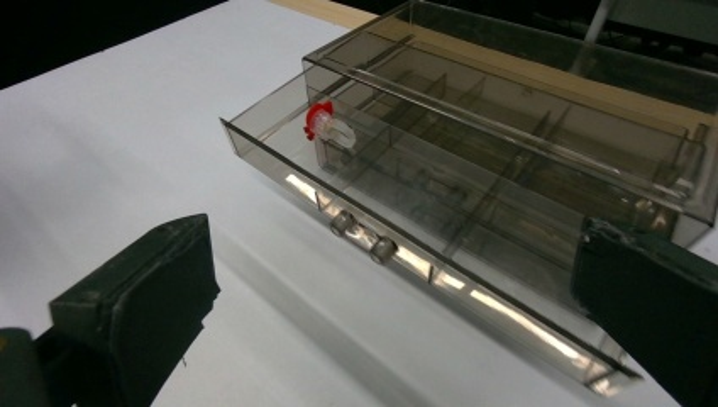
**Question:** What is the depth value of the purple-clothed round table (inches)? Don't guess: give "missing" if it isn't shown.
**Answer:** missing

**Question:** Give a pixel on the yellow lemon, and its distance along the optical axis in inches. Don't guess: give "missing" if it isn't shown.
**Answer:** missing

